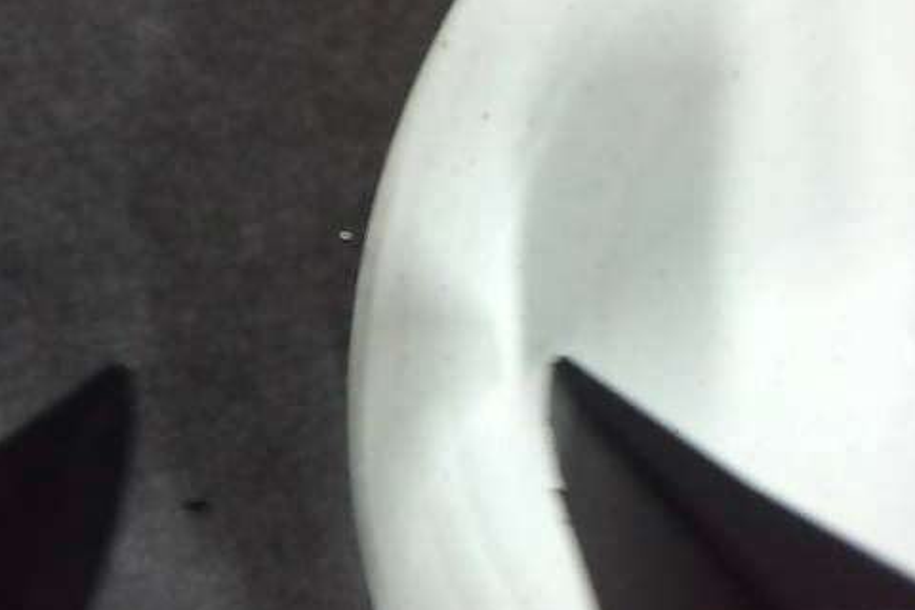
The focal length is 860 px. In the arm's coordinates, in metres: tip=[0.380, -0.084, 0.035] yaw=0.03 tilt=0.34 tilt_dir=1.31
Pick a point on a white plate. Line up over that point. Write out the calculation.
White plate: pixel (660, 176)
Spot straight below the gripper: (349, 386)
Gap right in the picture: about 0.050 m
Gap up in the picture: about 0.030 m
Picture right, in the arm's axes = (cos(yaw), sin(yaw)) = (cos(0.03), sin(0.03)) = (1.000, 0.030)
Picture up, in the arm's axes = (-sin(yaw), cos(yaw)) = (-0.030, 1.000)
Move = gap right * picture right + gap up * picture up = 0.050 * (1.000, 0.030) + 0.030 * (-0.030, 1.000) = (0.049, 0.032) m
Goal = tip + move = (0.380, -0.084) + (0.049, 0.032) = (0.429, -0.052) m
Distance to move = sqrt(0.049^2 + 0.032^2) = 0.059 m
Lined up to begin with (within 0.02 m)? 0.059 >= 0.02, so no
